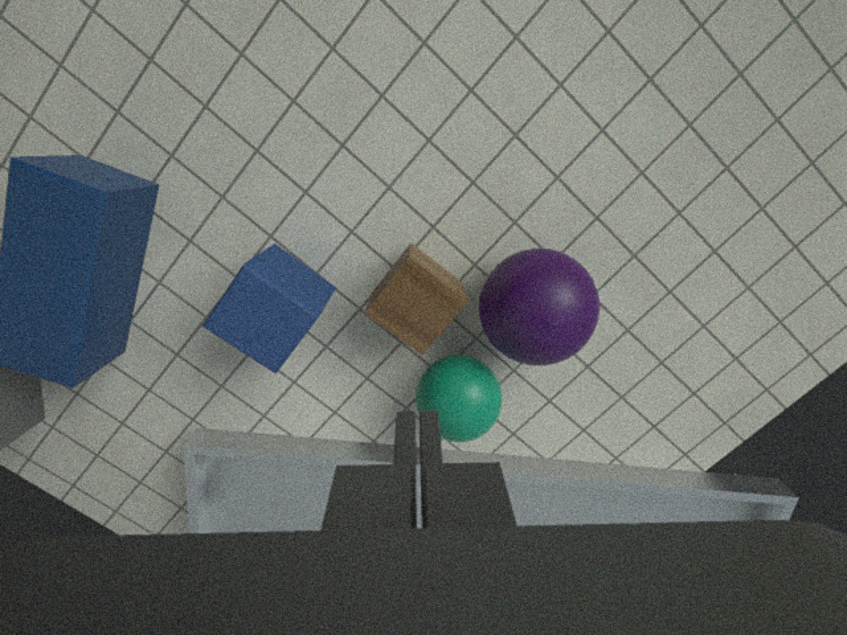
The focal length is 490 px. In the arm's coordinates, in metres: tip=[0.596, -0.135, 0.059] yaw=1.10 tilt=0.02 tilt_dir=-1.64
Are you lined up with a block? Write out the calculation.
Block: at (416, 299)
Where the gripper would land: (418, 332)
Gap right in the picture ≈ -0.001 m
Gap up in the picture ≈ 0.014 m
Picture right, in the arm's axes = (cos(yaw), sin(yaw)) = (cos(1.10), sin(1.10)) = (0.454, 0.891)
Picture up, in the arm's axes = (-sin(yaw), cos(yaw)) = (-0.891, 0.454)
Move = gap right × picture right + gap up × picture up = -0.001 × (0.454, 0.891) + 0.014 × (-0.891, 0.454) = (-0.013, 0.005) m
Target = tip + move = (0.596, -0.135) + (-0.013, 0.005) = (0.583, -0.130) m
Length of the move = √((-0.013)² + 0.005²) = 0.014 m
Lined up (within 0.02 m)? 0.014 < 0.02, so yes
